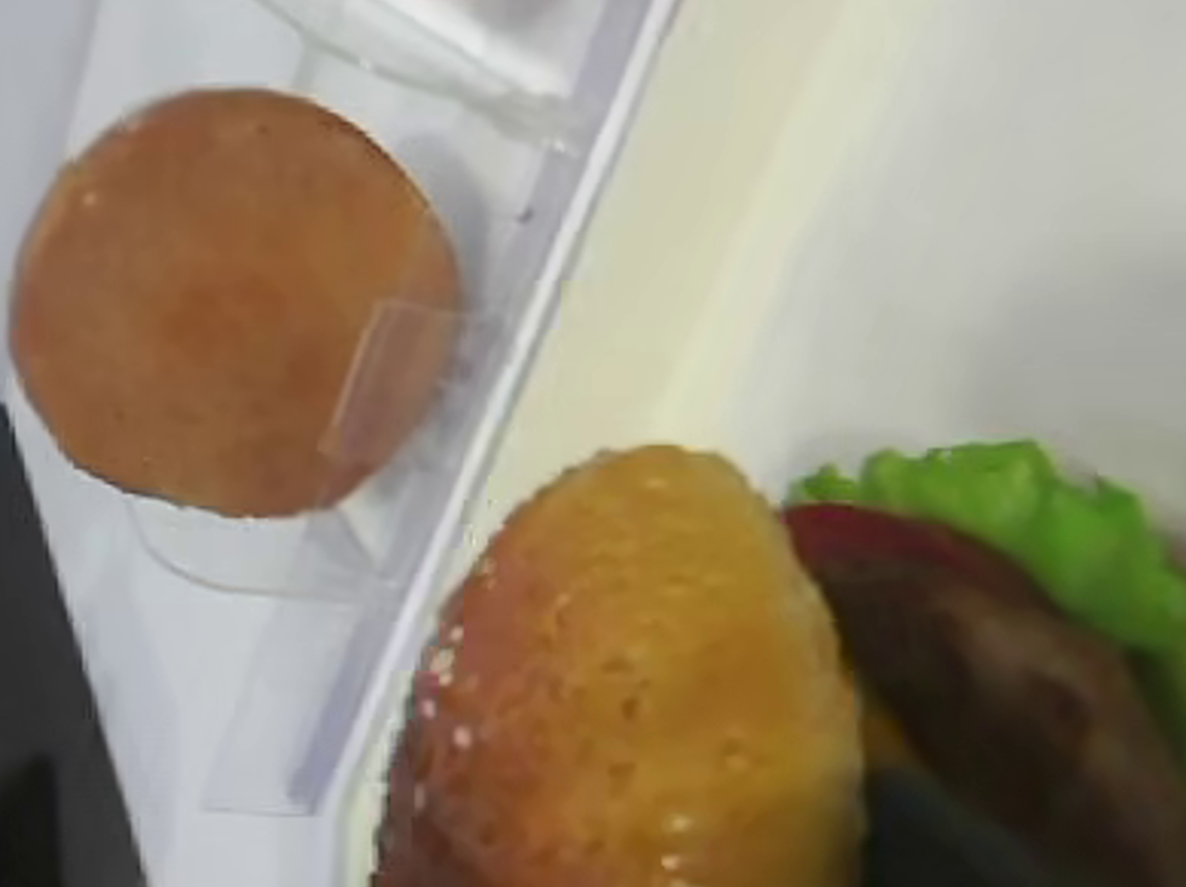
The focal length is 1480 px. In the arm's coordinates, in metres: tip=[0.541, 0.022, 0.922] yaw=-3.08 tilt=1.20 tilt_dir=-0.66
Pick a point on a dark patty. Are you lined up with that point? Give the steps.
Dark patty: pixel (1028, 726)
Spot straight below the gripper: (466, 832)
Error right in the image ≈ 0.004 m
Error up in the image ≈ 0.013 m
Image right, in the arm's axes = (cos(yaw), sin(yaw)) = (cos(-3.08), sin(-3.08)) = (-0.998, -0.062)
Image up, in the arm's axes = (-sin(yaw), cos(yaw)) = (0.062, -0.998)
Move = error right × image right + error up × image up = 0.004 × (-0.998, -0.062) + 0.013 × (0.062, -0.998) = (-0.003, -0.013) m
Target = tip + move = (0.541, 0.022) + (-0.003, -0.013) = (0.538, 0.009) m
Distance to move = √((-0.003)² + (-0.013)²) = 0.013 m
Lined up (within 0.02 m)? 0.013 < 0.02, so yes
